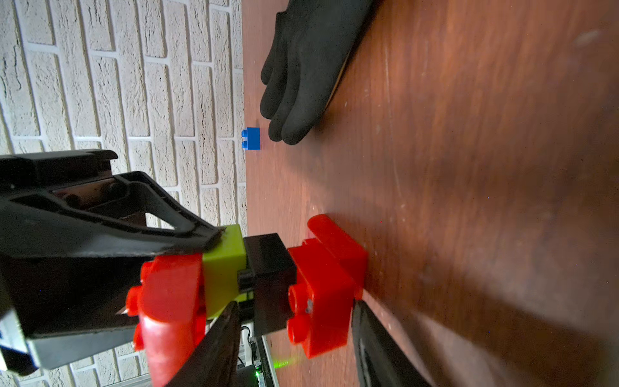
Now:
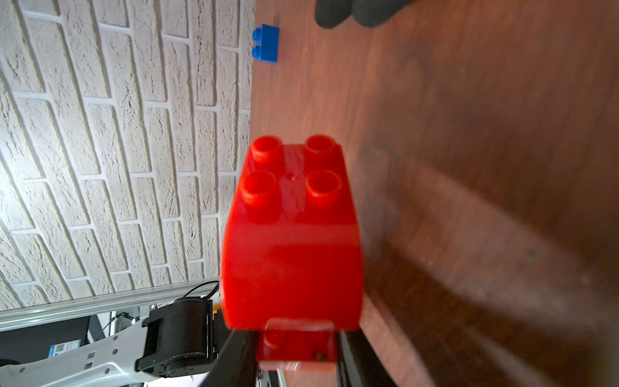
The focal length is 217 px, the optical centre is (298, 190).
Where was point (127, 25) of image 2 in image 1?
[148, 137]
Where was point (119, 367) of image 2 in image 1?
out of view
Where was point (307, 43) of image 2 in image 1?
[273, 145]
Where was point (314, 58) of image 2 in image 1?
[278, 154]
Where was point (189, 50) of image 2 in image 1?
[195, 147]
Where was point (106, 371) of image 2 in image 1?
out of view
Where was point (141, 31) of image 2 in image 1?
[159, 140]
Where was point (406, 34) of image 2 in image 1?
[309, 151]
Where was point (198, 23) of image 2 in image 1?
[202, 127]
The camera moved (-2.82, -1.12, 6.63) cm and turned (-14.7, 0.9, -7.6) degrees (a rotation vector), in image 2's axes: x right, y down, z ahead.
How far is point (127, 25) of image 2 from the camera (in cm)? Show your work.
In image 1: (148, 137)
Lens distortion: small, but non-square pixels can throw off triangulation
Estimated depth: about 36.9 cm
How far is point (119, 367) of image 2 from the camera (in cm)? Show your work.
In image 1: out of view, so can't triangulate
Estimated depth: about 28.3 cm
